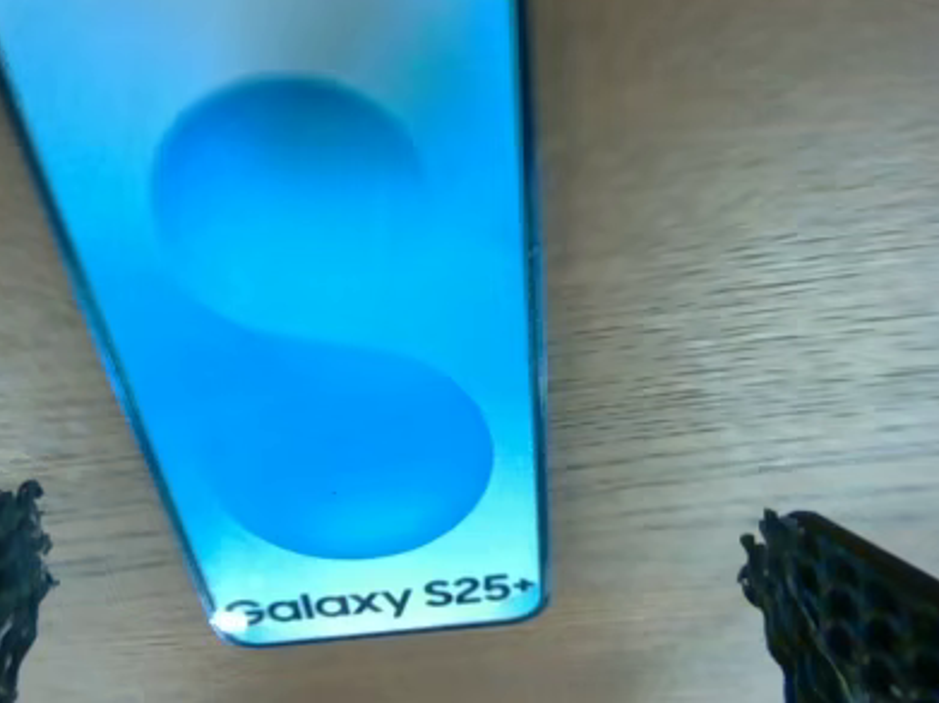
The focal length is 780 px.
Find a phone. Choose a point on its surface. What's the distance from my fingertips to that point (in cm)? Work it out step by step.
Where the fingertips would meet: at (405, 548), depth ~ 9.5 cm
Phone: at (250, 17), depth ~ 10.3 cm
Forward = object depth - fingertip depth = 10.3 - 9.5 = 0.8 cm
Right of the fingertips ~ -2.1 cm
Down from the fingertips ~ -6.8 cm
Distance = sqrt(forward**2 + right**2 + down**2) = sqrt(0.8**2 + (-2.1)**2 + (-6.8)**2) = 7.2 cm
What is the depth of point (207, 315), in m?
0.127
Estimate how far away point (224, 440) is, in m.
0.141
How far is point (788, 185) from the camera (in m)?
0.133
